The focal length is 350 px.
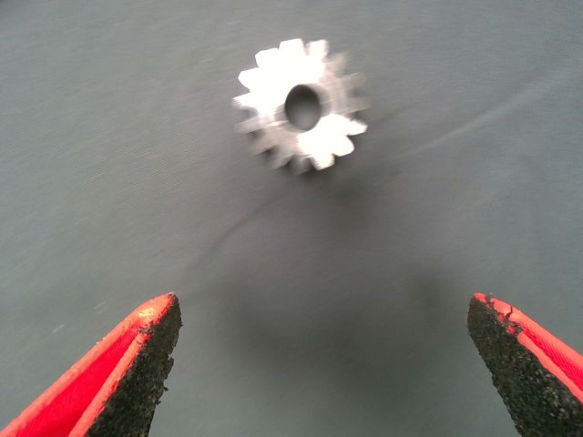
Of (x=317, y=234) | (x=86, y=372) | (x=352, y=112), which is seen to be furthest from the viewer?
(x=317, y=234)

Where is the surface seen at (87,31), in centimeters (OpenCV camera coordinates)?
(-7.5, -7.0, 12.5)

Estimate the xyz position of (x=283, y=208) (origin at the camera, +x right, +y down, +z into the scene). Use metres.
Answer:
(-0.005, -0.007, 0.146)

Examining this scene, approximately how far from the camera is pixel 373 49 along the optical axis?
131mm

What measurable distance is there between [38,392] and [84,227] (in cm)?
8.7

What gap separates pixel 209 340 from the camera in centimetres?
16.1

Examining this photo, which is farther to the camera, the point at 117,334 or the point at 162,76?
the point at 162,76

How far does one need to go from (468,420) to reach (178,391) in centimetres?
14.8

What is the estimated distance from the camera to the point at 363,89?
0.135m

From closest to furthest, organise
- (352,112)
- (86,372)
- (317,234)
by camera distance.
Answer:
(86,372), (352,112), (317,234)

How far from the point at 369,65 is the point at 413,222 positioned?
6.6cm

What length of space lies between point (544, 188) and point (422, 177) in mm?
55

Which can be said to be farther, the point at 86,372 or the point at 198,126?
the point at 198,126

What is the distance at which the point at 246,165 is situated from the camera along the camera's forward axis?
141mm

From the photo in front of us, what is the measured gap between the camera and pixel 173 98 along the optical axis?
0.435 ft

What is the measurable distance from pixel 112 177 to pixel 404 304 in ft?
0.448

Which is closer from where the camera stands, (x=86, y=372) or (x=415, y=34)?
(x=86, y=372)

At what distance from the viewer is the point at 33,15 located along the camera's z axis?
0.123 m

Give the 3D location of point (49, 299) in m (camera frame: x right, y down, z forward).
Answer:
(-0.107, 0.033, 0.151)

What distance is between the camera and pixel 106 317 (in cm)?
15.5

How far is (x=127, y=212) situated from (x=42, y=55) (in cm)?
6.4

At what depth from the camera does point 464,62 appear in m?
0.134

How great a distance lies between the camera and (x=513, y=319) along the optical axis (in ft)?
0.272
